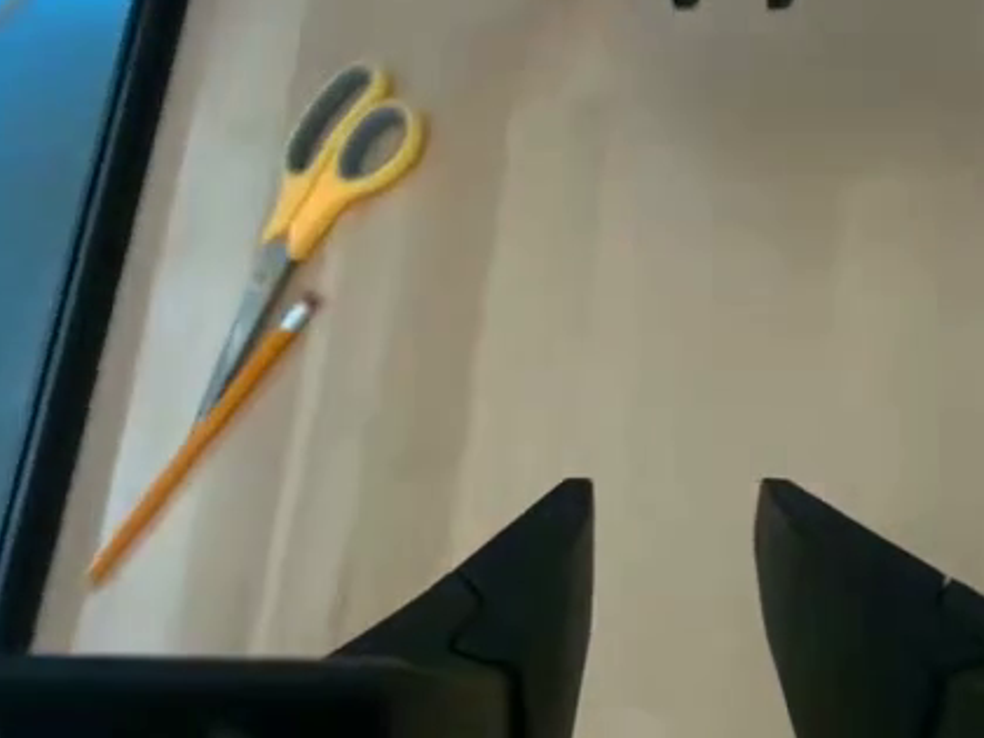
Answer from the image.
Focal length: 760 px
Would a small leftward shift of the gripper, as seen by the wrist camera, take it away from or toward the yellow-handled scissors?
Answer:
Toward.
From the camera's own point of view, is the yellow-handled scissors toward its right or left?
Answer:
Left.
